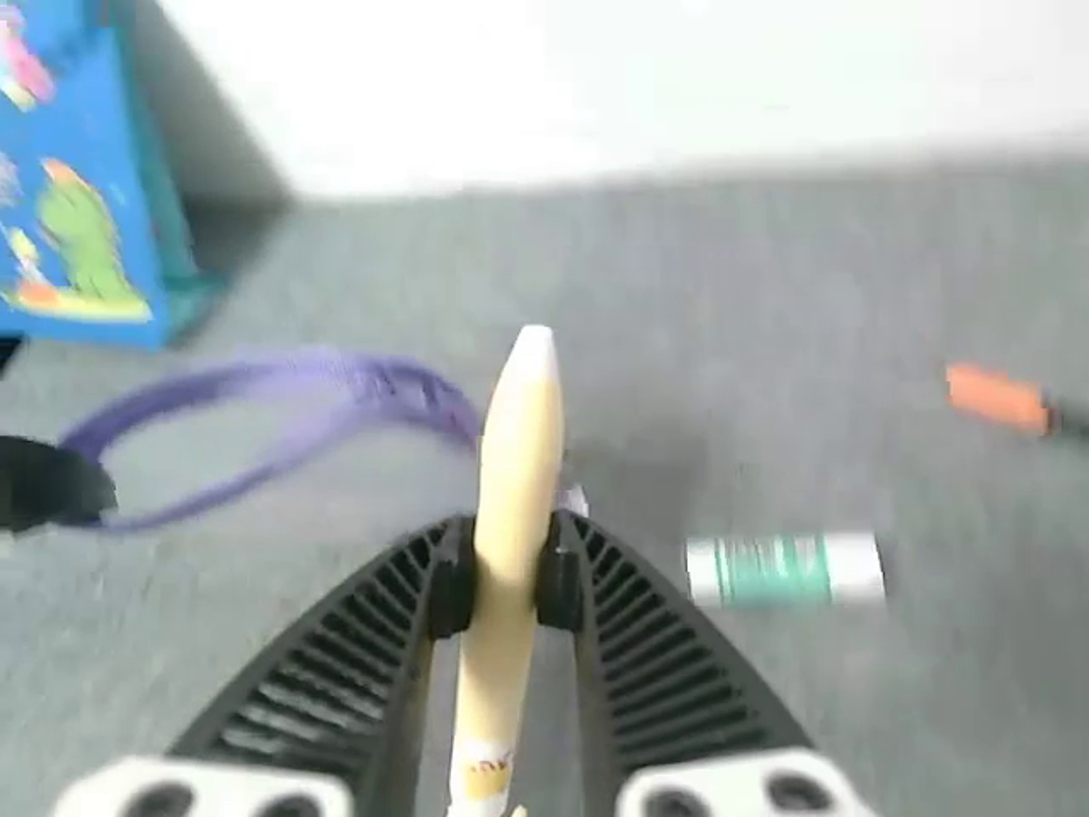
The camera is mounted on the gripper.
In three-dimensional space, how far apart are the green-and-white stick at (783, 571) and the pen at (513, 494)? Roughly is fine. -> 11 inches or so.
how long is the green-and-white stick
Roughly is fine. -> Probably 3 inches.
Does the green-and-white stick stretch wider than 0.6 inches? (yes/no) -> yes
What's the distance from my viewpoint to the green-and-white stick? Roughly is fine. -> Depth: 14 inches.
